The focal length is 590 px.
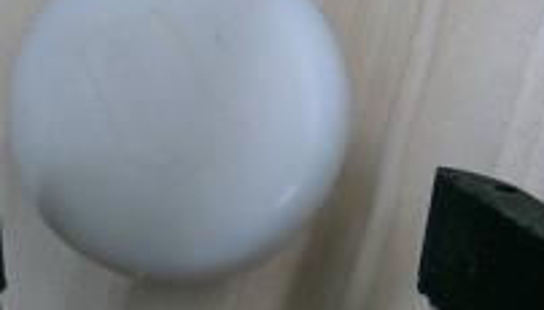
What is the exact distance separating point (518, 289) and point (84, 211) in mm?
68

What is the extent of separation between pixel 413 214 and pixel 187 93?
2.51 inches

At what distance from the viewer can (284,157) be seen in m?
0.10

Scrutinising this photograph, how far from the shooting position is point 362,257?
0.14 meters

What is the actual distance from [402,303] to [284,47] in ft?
0.22

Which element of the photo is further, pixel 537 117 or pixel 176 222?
pixel 537 117

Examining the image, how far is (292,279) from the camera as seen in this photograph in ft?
0.45

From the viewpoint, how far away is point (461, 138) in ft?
0.46

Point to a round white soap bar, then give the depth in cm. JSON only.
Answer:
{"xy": [179, 106], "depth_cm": 10.2}

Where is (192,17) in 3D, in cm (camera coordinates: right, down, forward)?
(-1.4, -2.4, 10.3)

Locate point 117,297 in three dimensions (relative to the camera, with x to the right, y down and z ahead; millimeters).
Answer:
(-38, 35, 137)

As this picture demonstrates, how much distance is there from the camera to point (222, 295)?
13.7 cm

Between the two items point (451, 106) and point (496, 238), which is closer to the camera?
point (496, 238)

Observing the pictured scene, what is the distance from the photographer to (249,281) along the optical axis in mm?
138

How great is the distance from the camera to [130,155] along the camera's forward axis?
0.331 ft

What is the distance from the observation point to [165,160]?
0.331ft

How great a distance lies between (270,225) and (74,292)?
63mm

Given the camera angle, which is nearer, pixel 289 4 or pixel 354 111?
pixel 289 4
